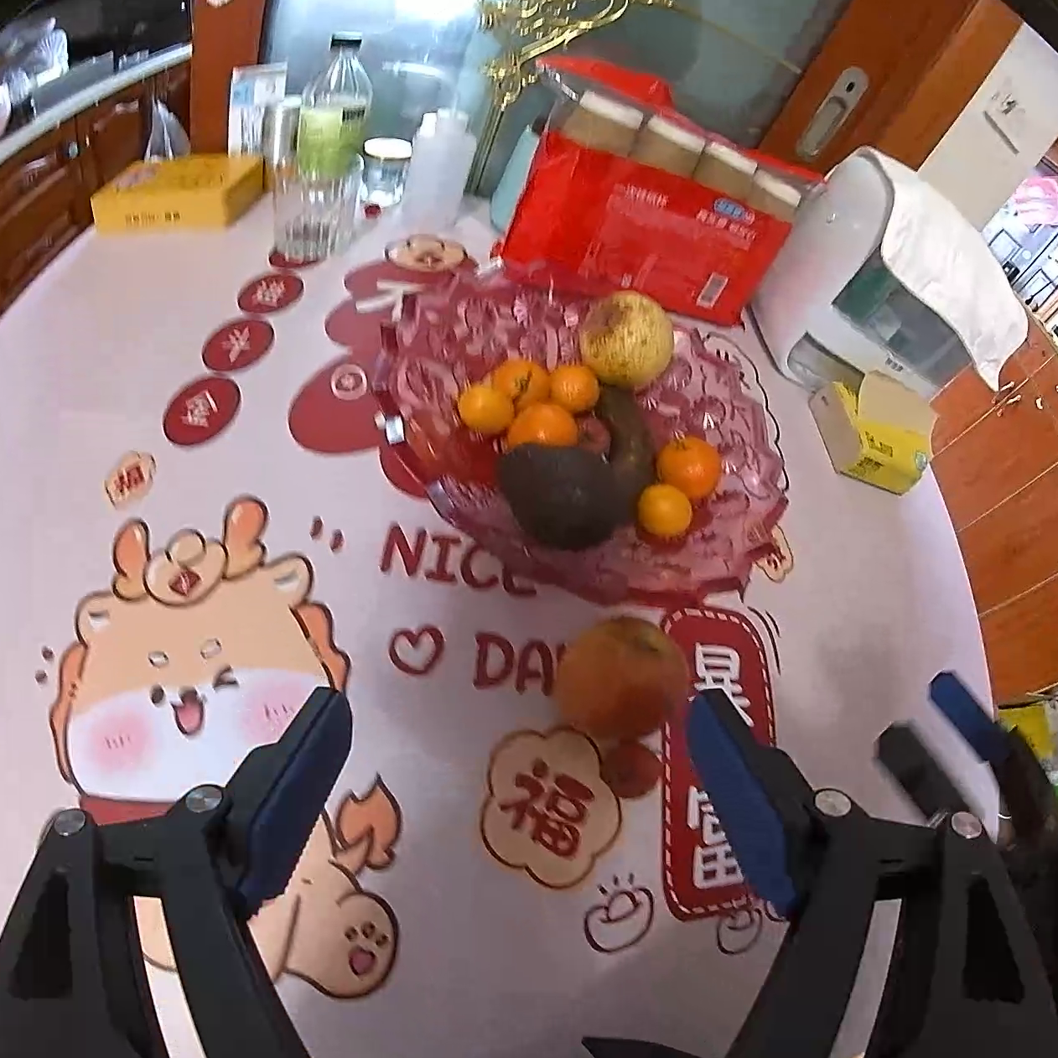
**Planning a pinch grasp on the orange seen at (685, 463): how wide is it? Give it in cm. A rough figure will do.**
4 centimetres.

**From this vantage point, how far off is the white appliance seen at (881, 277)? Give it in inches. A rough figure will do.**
14 inches.

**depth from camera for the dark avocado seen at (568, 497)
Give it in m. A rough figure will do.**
0.25 metres.

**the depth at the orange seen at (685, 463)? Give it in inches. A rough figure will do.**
13 inches.

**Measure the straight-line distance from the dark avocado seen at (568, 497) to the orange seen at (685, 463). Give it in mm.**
112 millimetres.

